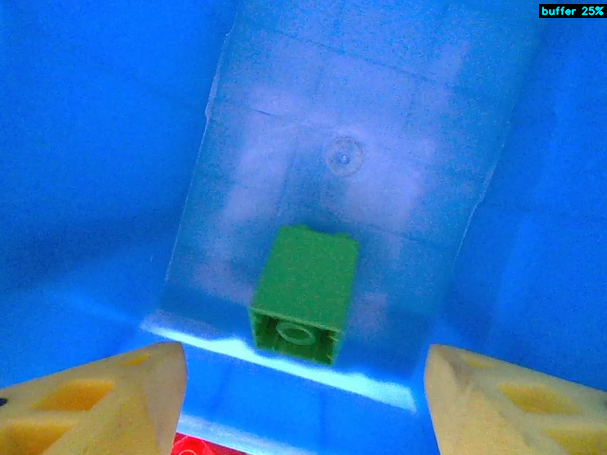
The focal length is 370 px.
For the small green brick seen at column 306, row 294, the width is 0.033 metres.
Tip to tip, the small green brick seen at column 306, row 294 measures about 0.051 metres.
